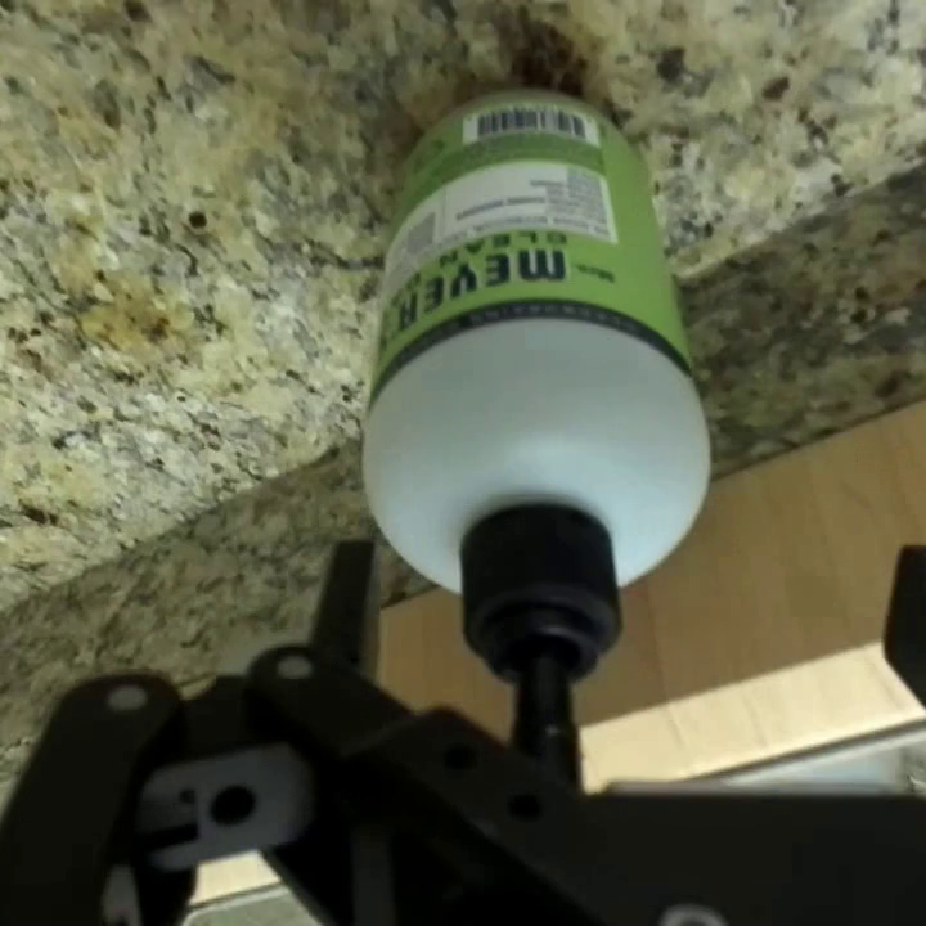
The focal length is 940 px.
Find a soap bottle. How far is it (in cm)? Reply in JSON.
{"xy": [535, 385], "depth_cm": 15.8}
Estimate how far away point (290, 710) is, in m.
0.106
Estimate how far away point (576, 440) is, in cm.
15.7
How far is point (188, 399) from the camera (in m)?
0.317
